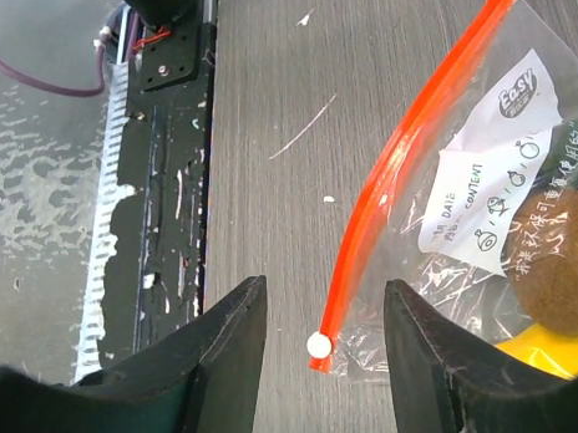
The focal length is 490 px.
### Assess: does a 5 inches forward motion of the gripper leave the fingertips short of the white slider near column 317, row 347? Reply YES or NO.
NO

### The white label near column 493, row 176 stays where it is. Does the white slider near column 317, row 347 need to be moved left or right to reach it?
right

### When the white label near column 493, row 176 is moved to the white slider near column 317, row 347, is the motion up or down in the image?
down

